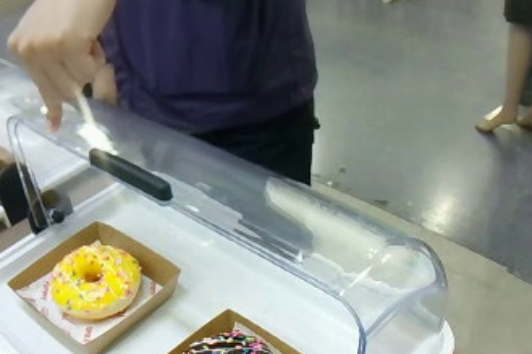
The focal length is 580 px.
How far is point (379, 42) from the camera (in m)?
3.16
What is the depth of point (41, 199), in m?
0.64
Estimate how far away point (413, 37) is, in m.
3.20
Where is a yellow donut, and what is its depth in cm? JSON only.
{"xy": [96, 280], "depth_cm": 61.1}
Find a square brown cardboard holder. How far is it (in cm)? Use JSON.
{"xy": [157, 265], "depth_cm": 60.4}
